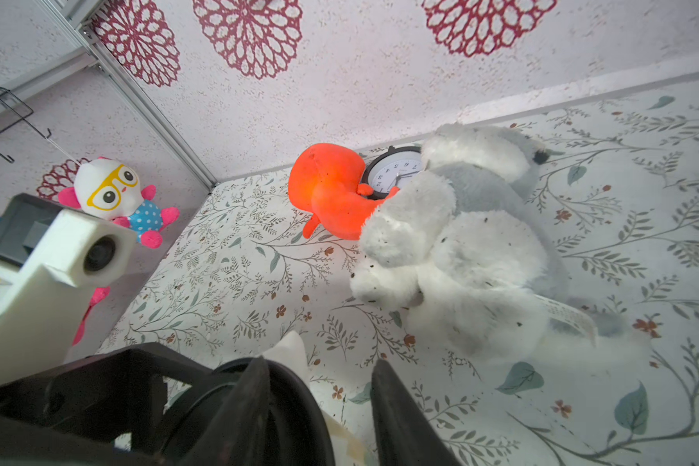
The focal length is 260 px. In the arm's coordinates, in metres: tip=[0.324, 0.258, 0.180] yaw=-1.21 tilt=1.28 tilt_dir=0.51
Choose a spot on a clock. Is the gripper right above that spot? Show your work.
Clock: pixel (390, 171)
Spot straight below the gripper: (422, 450)
Gap right in the picture ~ 0.038 m (measured parallel to the ground, though from here the point appears left of the landing spot)
Gap up in the picture ~ 0.315 m
Picture right, in the arm's axes = (cos(yaw), sin(yaw)) = (cos(-1.21), sin(-1.21)) = (0.353, -0.936)
Picture up, in the arm's axes = (-sin(yaw), cos(yaw)) = (0.936, 0.353)
Move = gap right * picture right + gap up * picture up = 0.038 * (0.353, -0.936) + 0.315 * (0.936, 0.353) = (0.308, 0.076) m
Target = tip + move = (0.324, 0.258) + (0.308, 0.076) = (0.632, 0.334) m
Distance to move = sqrt(0.308**2 + 0.076**2) = 0.317 m
Lined up (within 0.02 m)? 0.317 >= 0.02, so no
